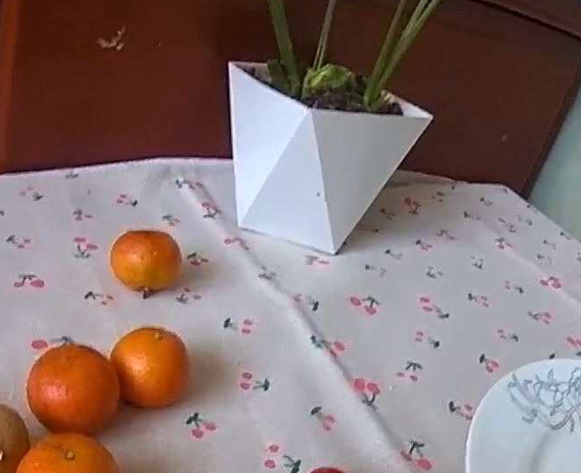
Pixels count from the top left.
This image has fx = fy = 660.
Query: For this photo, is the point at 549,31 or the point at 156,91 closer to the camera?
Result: the point at 156,91
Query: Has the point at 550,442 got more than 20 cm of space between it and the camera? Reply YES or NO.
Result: YES
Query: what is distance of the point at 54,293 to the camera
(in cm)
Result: 27.4 cm
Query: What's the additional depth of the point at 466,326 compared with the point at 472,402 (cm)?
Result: 5.6 cm
